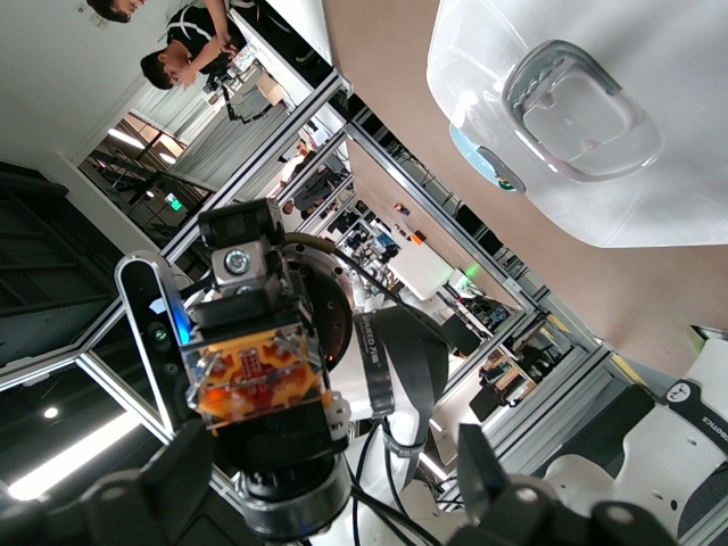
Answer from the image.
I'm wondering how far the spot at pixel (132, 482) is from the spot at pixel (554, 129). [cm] 31.2 cm.
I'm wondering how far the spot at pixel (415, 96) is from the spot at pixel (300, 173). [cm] 114.7 cm.
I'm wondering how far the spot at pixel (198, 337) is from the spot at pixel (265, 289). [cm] 2.8 cm.
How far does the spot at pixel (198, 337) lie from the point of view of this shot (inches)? 5.8 in.
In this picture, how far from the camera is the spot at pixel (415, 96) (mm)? 938 mm.
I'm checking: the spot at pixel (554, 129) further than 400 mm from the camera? No.
